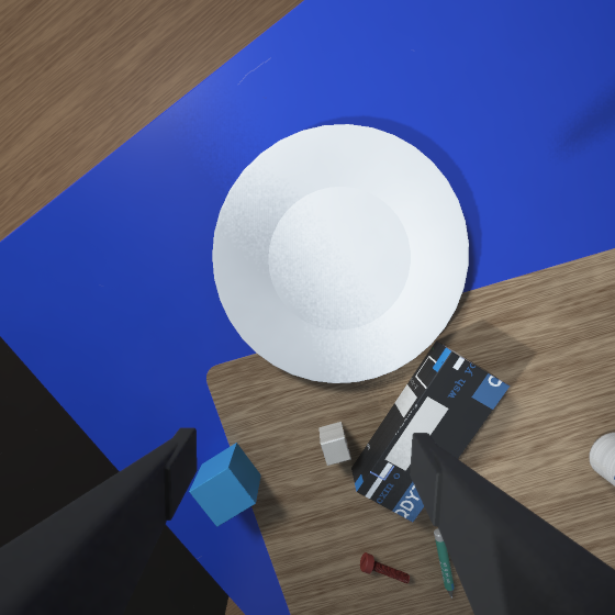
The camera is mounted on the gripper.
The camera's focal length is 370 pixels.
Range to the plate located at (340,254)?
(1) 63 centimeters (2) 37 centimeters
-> 2
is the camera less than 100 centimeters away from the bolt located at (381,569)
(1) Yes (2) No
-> 1
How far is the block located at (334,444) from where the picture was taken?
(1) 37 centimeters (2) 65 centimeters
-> 1
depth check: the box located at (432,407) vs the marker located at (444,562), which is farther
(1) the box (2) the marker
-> 2
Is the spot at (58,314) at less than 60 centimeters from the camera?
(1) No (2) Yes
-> 2
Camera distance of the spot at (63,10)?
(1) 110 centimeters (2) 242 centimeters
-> 1
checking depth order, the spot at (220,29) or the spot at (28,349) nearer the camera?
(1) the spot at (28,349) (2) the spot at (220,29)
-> 1
